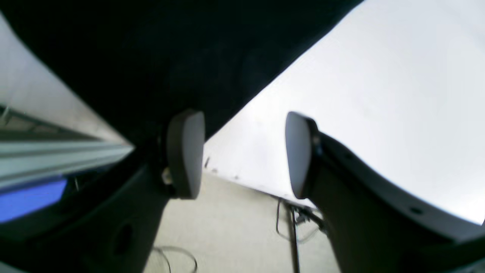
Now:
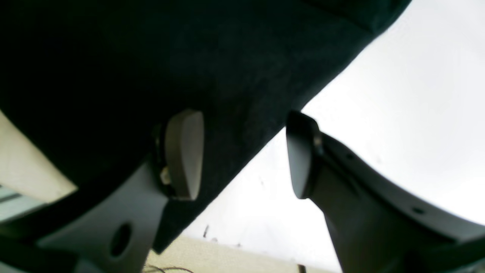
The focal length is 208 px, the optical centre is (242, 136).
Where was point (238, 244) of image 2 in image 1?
[236, 176]
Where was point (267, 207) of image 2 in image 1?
[263, 145]
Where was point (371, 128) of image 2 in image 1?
[361, 84]
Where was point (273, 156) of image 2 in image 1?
[270, 99]
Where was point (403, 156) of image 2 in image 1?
[391, 112]
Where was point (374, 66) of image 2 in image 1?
[366, 27]
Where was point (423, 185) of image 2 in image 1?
[408, 140]
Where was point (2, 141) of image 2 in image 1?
[25, 70]
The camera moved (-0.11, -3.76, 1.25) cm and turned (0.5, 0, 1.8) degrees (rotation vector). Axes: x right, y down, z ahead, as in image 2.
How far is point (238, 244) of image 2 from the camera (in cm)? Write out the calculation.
Match in image 1: (236, 176)
Lens distortion: small
With the camera's turn undone = (236, 176) rotated by (-0.5, 0, -1.8) degrees = (237, 178)
Shift in y = 178 - 244 = -66 px
Pixels from centre = 178 - 136 = 42 px
Depth = (focal length × move down - pixels from centre × move ahead) / shift = (208 × (-3.76) - 42 × 1.25) / (-66) = (-782.08 - 52.5) / (-66) = -834.58 / (-66) = 12.6 cm
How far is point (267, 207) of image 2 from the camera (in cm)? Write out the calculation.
Match in image 1: (263, 145)
Lens distortion: small
With the camera's turn undone = (263, 145) rotated by (-0.5, 0, -1.8) degrees = (263, 146)
Shift in y = 146 - 207 = -61 px
Pixels from centre = 146 - 136 = 10 px
Depth = (focal length × move down - pixels from centre × move ahead) / shift = (208 × (-3.76) - 10 × 1.25) / (-61) = (-782.08 - 12.5) / (-61) = -794.58 / (-61) = 13.0 cm
